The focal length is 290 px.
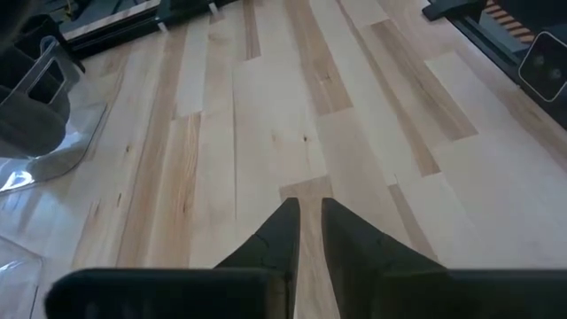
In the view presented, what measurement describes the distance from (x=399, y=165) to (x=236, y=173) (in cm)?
15.5

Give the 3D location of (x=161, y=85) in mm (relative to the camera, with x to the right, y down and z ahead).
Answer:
(-190, -118, 440)

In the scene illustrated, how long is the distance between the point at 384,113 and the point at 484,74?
0.336ft

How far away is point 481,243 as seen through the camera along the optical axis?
0.632 ft

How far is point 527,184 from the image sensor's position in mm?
207

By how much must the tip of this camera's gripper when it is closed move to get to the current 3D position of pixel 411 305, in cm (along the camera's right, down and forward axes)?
(1.0, 0.4, -6.3)

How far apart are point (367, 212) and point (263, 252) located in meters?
0.18

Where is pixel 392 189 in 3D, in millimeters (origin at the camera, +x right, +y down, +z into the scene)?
(87, 22, 234)

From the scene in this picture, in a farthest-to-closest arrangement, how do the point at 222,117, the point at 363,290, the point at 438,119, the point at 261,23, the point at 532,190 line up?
the point at 261,23, the point at 222,117, the point at 438,119, the point at 532,190, the point at 363,290

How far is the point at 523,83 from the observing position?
9.82 inches

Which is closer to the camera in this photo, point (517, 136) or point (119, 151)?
point (517, 136)

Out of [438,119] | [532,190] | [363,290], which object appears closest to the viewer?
[363,290]

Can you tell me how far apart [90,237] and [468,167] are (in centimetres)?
36.2

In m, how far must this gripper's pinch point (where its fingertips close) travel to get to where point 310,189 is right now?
0.15

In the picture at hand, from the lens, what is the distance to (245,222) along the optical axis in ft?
0.83

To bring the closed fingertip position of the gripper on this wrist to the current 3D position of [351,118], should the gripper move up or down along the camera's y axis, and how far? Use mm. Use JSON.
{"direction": "up", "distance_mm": 64}

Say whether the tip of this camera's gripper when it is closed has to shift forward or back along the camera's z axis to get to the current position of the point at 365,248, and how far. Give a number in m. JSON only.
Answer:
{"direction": "back", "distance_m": 0.042}

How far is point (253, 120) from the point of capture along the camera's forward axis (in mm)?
331

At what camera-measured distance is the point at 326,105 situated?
0.31 meters

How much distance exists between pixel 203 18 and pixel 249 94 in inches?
11.29

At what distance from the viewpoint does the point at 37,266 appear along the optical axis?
0.29 meters

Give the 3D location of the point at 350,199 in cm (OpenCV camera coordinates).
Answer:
(5.4, 3.1, 23.9)

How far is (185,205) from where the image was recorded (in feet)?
0.94

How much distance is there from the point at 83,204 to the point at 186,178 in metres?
0.13

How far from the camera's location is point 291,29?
43.1 cm

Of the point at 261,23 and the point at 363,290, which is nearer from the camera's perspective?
the point at 363,290

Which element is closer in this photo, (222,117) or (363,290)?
(363,290)
